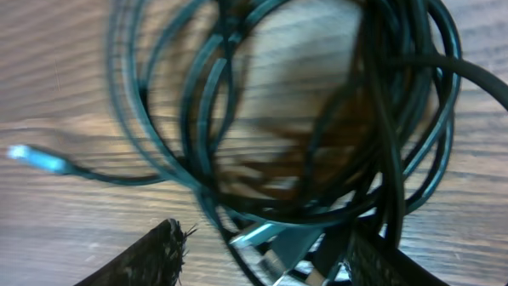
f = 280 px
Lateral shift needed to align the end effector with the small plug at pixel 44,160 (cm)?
Roughly 14.1 cm left for the small plug at pixel 44,160.
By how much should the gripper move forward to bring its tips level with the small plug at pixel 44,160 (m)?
0.076 m.
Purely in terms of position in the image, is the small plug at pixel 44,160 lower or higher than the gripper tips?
In the image, the small plug at pixel 44,160 appears higher than the gripper tips.
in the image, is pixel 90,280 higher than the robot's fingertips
No.
